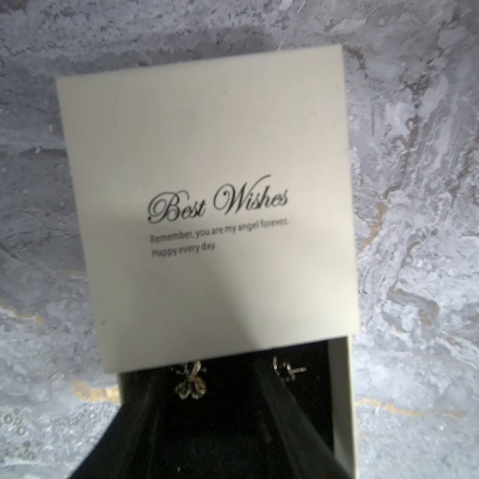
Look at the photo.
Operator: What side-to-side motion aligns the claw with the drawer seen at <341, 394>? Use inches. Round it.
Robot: right: 2 in
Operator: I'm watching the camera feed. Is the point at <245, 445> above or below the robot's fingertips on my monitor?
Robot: below
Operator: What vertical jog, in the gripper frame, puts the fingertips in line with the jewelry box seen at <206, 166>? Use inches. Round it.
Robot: up: 3 in
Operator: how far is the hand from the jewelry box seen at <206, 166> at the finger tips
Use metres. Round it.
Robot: 0.07 m
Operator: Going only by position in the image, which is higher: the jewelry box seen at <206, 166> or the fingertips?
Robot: the jewelry box seen at <206, 166>
